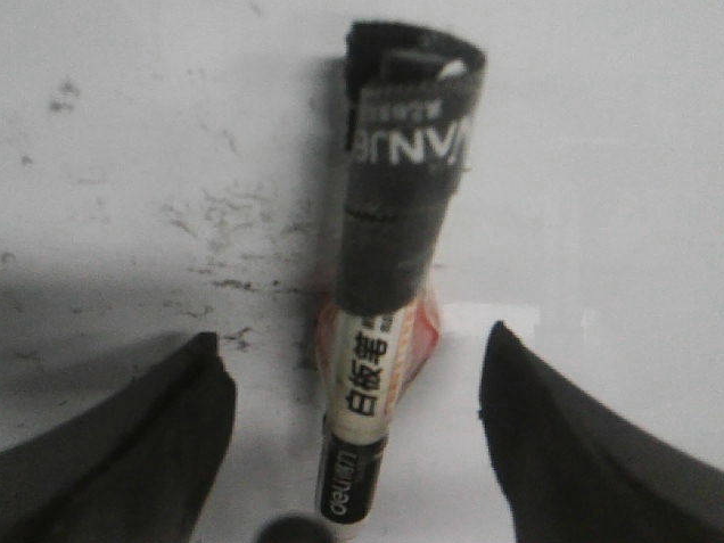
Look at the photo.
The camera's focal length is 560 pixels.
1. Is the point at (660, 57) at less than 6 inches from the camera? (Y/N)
Y
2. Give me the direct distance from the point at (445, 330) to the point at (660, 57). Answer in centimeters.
7.7 centimeters
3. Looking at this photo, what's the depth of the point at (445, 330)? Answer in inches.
5.7 inches
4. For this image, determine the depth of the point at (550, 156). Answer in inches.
4.7 inches
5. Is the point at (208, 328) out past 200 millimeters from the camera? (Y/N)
N
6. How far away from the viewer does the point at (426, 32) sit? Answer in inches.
3.6 inches
